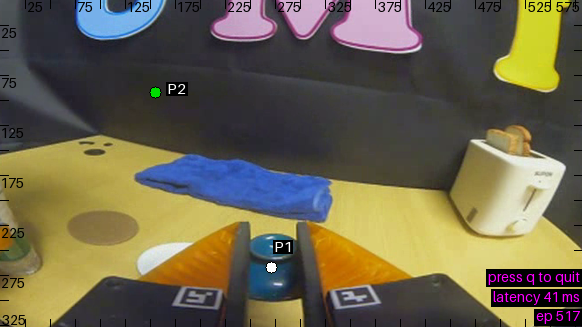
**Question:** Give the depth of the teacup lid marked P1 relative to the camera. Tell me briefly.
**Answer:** It's roughly 12.1 cm from the lens.

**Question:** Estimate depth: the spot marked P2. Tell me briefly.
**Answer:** It's 57.2 cm away.

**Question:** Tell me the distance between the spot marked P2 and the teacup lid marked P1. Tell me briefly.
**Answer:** roughly 59.0 cm

